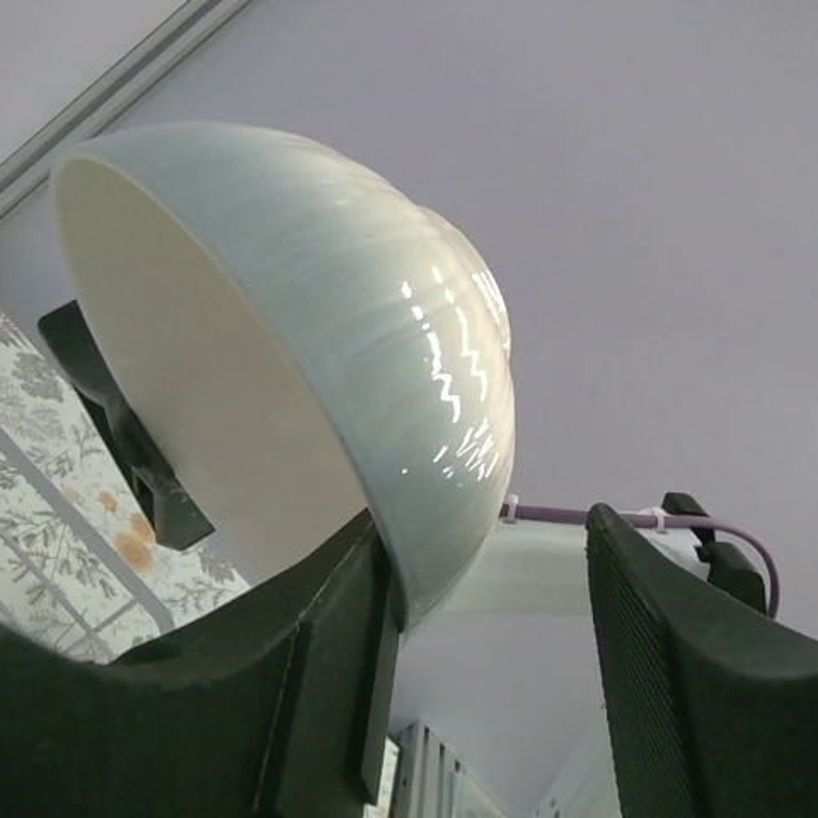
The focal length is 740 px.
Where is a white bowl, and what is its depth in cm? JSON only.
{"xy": [293, 311], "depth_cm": 11.2}
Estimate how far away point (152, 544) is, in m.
0.665
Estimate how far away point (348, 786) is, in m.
0.092
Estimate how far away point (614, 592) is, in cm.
10.6
